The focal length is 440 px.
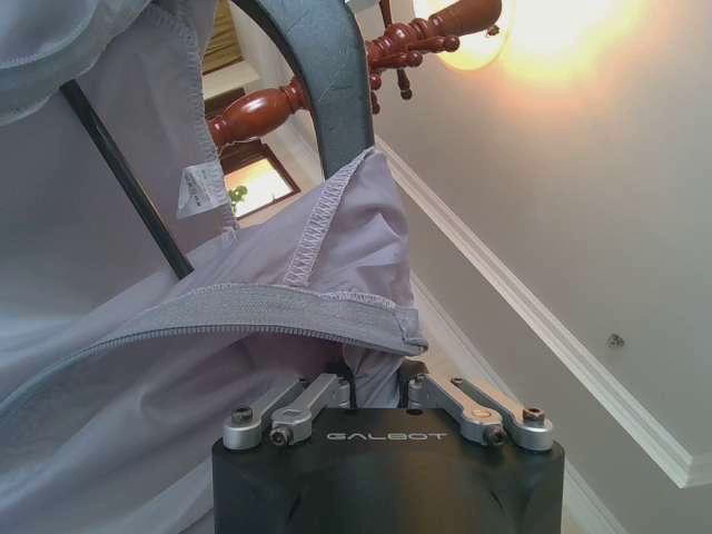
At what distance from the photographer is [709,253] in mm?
1695

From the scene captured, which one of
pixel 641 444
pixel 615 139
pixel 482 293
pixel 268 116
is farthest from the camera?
pixel 482 293

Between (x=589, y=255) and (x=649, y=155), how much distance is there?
2.148 feet

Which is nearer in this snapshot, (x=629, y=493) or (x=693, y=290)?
(x=693, y=290)

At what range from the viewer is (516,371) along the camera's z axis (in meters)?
3.300

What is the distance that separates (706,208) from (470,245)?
63.33 inches

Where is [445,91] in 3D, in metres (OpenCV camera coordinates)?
(0.581, -1.092, 2.657)

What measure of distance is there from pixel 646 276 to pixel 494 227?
102.4 centimetres

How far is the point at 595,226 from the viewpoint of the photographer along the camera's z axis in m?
2.128

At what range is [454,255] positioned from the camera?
329.9 cm

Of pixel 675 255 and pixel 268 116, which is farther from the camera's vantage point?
pixel 675 255

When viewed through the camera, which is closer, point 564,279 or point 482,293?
point 564,279

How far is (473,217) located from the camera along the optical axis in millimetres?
3041

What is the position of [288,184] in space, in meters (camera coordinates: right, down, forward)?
(-0.716, -0.992, 5.036)

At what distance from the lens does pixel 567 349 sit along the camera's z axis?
2.698 m

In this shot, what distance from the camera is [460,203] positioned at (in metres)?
3.117

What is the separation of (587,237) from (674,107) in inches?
30.27

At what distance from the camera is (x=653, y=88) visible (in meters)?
1.597

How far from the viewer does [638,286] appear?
81.57 inches

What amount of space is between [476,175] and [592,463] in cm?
212.0

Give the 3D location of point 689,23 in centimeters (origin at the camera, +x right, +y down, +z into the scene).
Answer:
(111.0, -80.7, 141.9)

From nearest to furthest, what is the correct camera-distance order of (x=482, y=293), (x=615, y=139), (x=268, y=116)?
1. (x=268, y=116)
2. (x=615, y=139)
3. (x=482, y=293)

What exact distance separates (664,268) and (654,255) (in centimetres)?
7.1
